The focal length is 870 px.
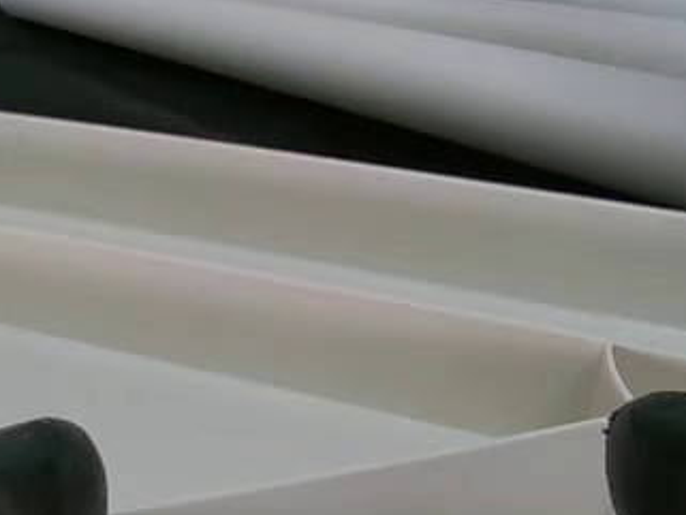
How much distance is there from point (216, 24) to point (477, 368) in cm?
20.3

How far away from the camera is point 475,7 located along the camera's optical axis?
0.314 meters

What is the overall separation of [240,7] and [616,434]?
0.269m

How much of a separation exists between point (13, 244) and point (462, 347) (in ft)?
0.367

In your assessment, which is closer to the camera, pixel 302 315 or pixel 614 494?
pixel 614 494

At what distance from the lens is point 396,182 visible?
20.6cm

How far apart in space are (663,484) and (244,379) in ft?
0.374

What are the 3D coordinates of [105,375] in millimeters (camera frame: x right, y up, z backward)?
(-54, -27, -192)

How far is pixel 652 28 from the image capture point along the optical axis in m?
0.280

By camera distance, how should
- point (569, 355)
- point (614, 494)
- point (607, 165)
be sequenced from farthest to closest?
point (607, 165) → point (569, 355) → point (614, 494)

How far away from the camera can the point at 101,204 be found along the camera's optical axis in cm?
23.6

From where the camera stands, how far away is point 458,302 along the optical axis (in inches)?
7.43

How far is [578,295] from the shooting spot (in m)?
0.191

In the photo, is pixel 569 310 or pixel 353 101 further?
pixel 353 101

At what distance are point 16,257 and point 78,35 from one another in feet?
0.675

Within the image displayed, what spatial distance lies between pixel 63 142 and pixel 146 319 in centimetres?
6.5

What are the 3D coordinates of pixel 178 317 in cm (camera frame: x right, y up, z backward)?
(-3.7, -1.4, -19.3)

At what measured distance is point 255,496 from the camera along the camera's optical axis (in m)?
0.136

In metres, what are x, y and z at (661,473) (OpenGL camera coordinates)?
(0.033, -0.022, -0.089)

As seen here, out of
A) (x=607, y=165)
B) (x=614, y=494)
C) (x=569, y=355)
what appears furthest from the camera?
(x=607, y=165)

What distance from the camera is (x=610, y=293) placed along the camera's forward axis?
18.9cm

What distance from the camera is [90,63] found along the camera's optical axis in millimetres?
360

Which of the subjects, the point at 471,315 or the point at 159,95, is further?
the point at 159,95
